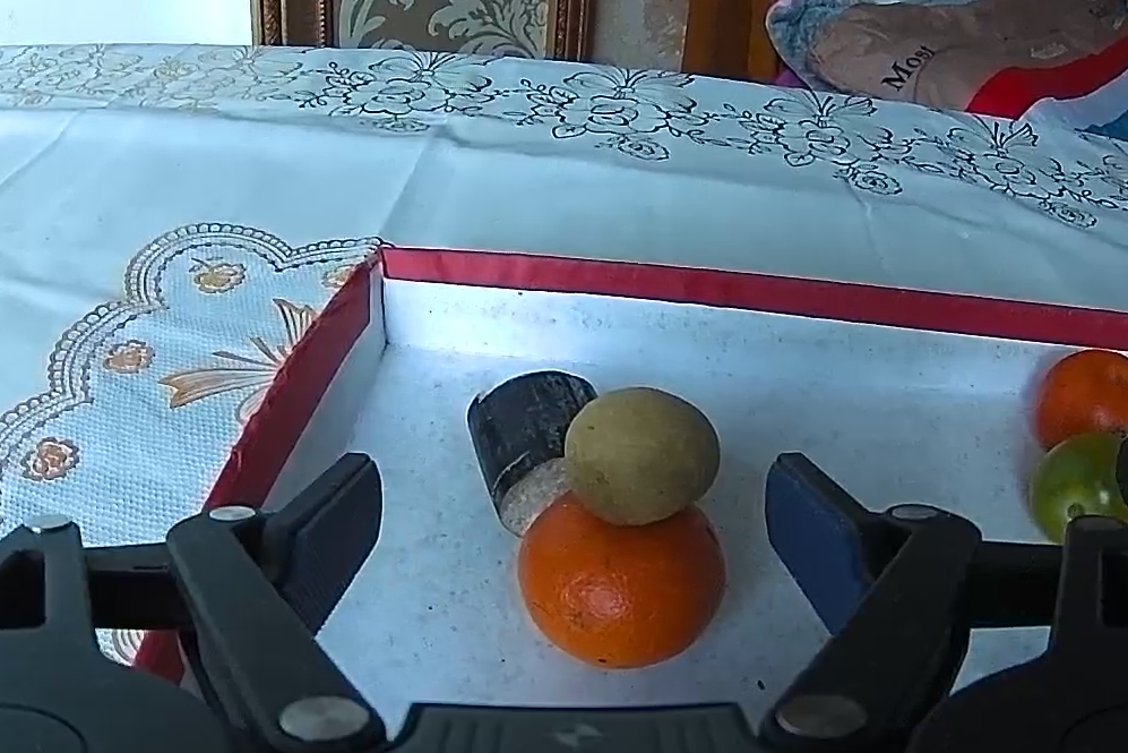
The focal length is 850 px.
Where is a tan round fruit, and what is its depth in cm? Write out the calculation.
Location: (643, 454)
Edge pixels: (567, 467), (718, 442)
Span in pixels = sqrt((718 - 567)**2 + (467 - 442)**2) = 153 px
Real span ~ 3.0 cm
Distance from the camera = focal length * real span / span in pixels = 850 * 3.0 / 153 = 16.7 cm
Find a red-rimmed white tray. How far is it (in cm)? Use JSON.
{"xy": [901, 388], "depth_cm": 26.2}
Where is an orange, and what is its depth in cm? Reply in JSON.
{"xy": [612, 592], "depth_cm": 15.9}
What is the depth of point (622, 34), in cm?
113.4
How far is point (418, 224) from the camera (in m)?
0.340
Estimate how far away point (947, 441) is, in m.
0.243
